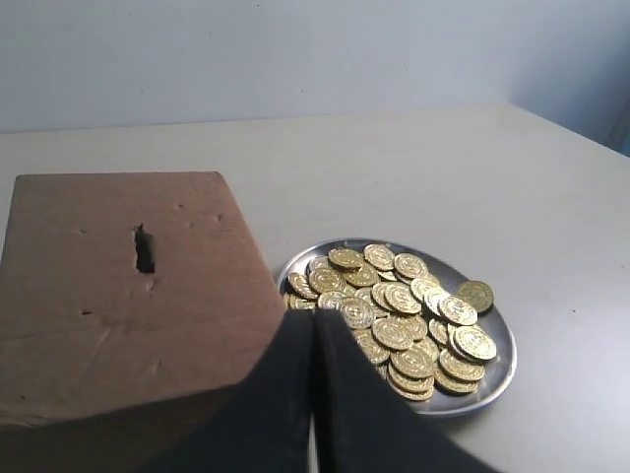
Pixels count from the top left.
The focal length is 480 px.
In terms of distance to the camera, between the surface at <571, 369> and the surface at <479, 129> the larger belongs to the surface at <479, 129>.
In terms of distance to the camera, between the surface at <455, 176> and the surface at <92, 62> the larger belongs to the surface at <455, 176>.
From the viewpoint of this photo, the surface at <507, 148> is 85.1 cm away.
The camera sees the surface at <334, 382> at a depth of 8.2 cm.
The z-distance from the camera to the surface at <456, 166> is 74.1 cm.
